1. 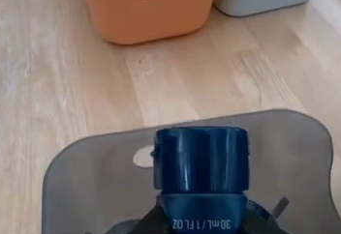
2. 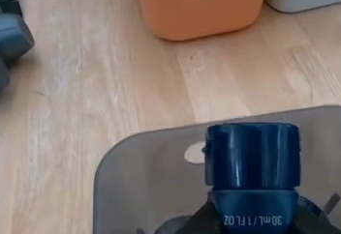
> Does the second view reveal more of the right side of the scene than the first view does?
no
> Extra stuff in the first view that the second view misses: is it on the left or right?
right
